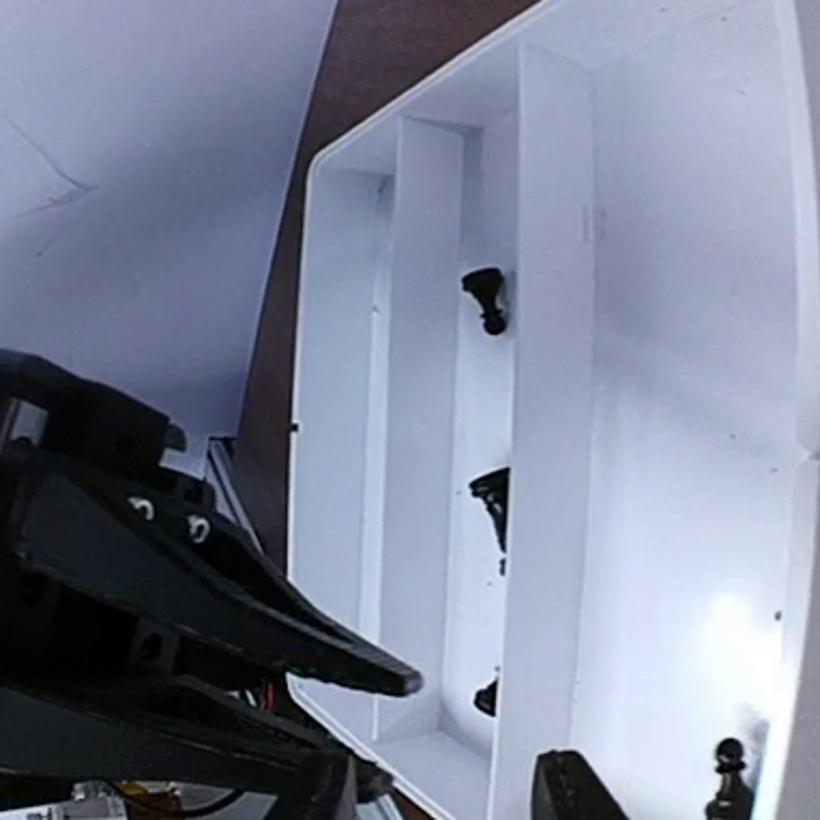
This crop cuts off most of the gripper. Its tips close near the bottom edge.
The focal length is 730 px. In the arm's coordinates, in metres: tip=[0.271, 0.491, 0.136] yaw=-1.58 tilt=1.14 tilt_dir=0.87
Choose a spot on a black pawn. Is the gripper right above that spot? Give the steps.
Black pawn: at (728, 810)
Spot straight below the gripper: (759, 701)
Error right in the picture ~ -0.029 m
Error up in the picture ~ -0.039 m
Picture right, in the arm's axes = (cos(yaw), sin(yaw)) = (cos(-1.58), sin(-1.58)) = (-0.009, -1.000)
Picture up, in the arm's axes = (-sin(yaw), cos(yaw)) = (1.000, -0.009)
Move = error right * picture right + error up * picture up = -0.029 * (-0.009, -1.000) + (-0.039) * (1.000, -0.009) = (-0.039, 0.029) m
Target = tip + move = (0.271, 0.491) + (-0.039, 0.029) = (0.232, 0.520) m
Length of the move = sqrt((-0.039)**2 + 0.029**2) = 0.049 m
Lined up (within 0.02 m)? 0.049 >= 0.02, so no
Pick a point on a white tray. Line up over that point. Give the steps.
White tray: at (657, 147)
Spot straight below the gripper: (759, 701)
Error right in the picture ~ -0.041 m
Error up in the picture ~ 0.153 m
Picture right, in the arm's axes = (cos(yaw), sin(yaw)) = (cos(-1.58), sin(-1.58)) = (-0.009, -1.000)
Picture up, in the arm's axes = (-sin(yaw), cos(yaw)) = (1.000, -0.009)
Move = error right * picture right + error up * picture up = -0.041 * (-0.009, -1.000) + 0.153 * (1.000, -0.009) = (0.153, 0.040) m
Target = tip + move = (0.271, 0.491) + (0.153, 0.040) = (0.424, 0.531) m
Length of the move = sqrt(0.153**2 + 0.040**2) = 0.158 m
Lined up already (within 0.02 m)? 0.158 >= 0.02, so no
